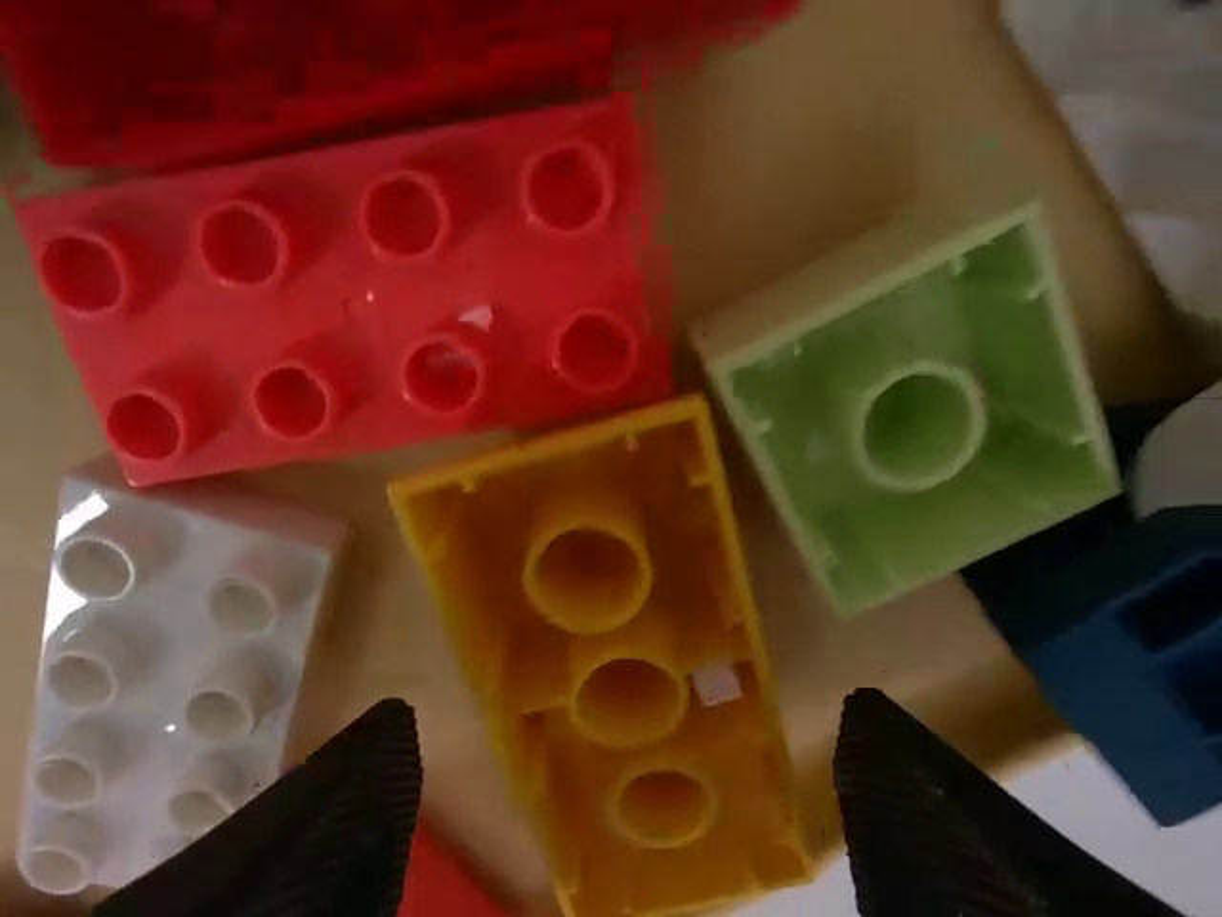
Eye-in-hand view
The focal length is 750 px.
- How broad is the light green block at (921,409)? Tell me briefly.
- Looks like 3 centimeters.
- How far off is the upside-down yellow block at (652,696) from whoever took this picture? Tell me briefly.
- Approximately 9 centimeters.
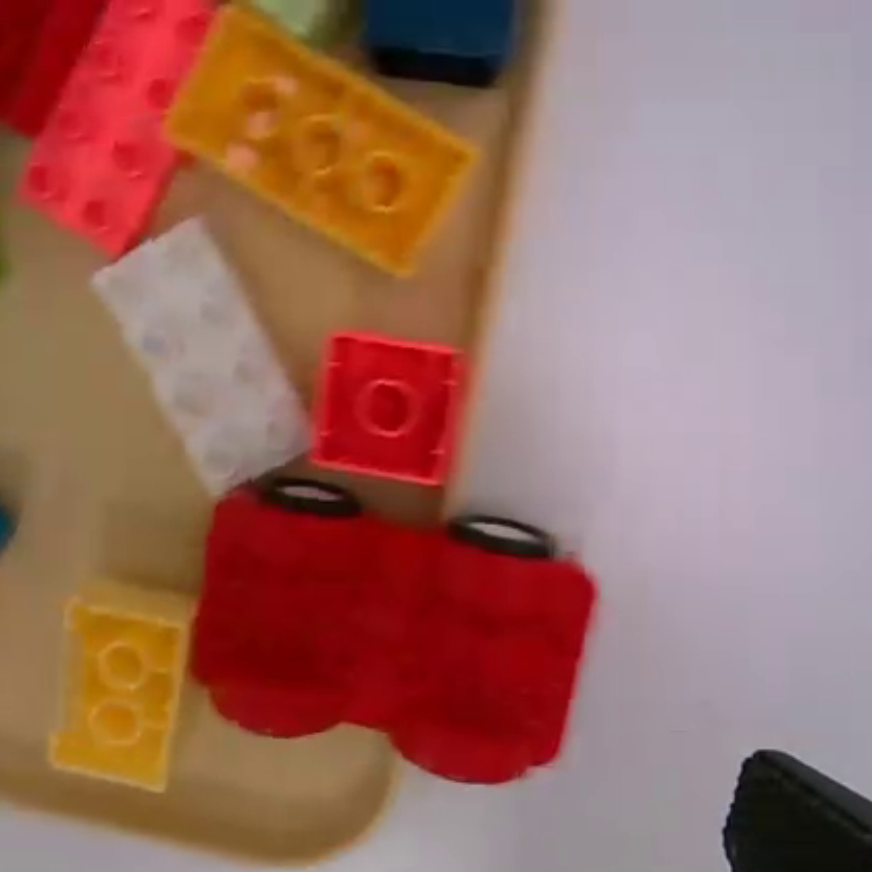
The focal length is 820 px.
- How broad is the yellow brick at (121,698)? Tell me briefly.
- Looks like 3 centimeters.
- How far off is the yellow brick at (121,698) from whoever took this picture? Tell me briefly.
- Approximately 21 centimeters.
